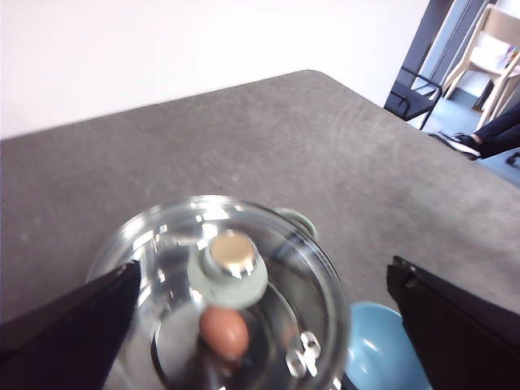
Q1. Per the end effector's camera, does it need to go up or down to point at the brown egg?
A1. down

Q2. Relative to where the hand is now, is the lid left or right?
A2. left

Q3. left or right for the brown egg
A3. left

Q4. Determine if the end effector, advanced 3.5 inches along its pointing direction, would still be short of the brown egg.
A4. yes

